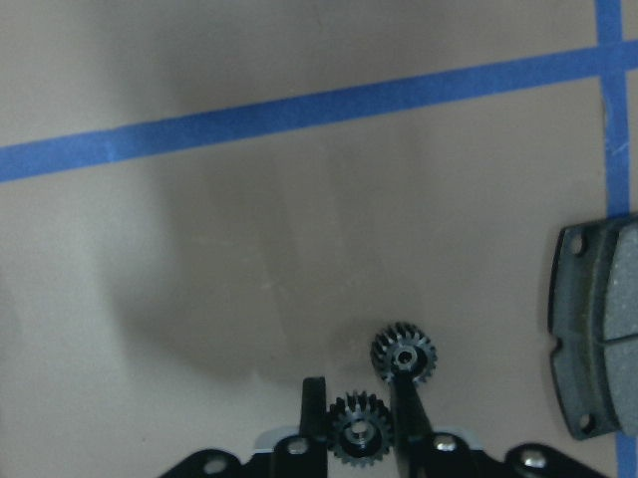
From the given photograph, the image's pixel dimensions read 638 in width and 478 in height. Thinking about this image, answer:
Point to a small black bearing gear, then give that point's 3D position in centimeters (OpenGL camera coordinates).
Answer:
(359,432), at (1.0, -6.3, -15.2)

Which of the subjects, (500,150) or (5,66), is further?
(500,150)

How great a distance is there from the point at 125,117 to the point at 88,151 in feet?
0.053

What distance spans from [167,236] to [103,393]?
64 mm

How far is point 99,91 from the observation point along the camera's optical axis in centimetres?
14.4

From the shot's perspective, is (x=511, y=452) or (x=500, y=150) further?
(x=500, y=150)

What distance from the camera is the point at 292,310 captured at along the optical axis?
171mm

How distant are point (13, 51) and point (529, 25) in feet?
0.539

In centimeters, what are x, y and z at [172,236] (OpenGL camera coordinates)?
(-5.2, 0.1, -15.8)

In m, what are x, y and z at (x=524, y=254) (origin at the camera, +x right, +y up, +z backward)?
(0.075, -0.005, -0.178)

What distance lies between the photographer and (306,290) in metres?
0.170

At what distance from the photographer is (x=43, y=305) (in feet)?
0.516

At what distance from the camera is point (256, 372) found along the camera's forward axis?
0.175m

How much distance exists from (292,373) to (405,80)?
0.373ft

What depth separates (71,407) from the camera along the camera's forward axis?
167 millimetres

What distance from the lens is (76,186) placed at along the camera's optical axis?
15.0 centimetres

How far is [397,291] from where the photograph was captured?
0.572 ft

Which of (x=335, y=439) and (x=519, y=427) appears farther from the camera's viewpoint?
(x=519, y=427)
